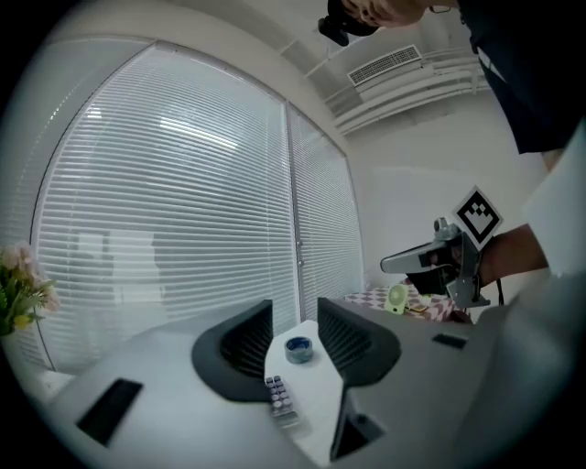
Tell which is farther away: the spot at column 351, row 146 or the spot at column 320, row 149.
the spot at column 351, row 146
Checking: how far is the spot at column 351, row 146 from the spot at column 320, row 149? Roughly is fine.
98 cm
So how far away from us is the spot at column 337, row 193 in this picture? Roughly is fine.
114 cm
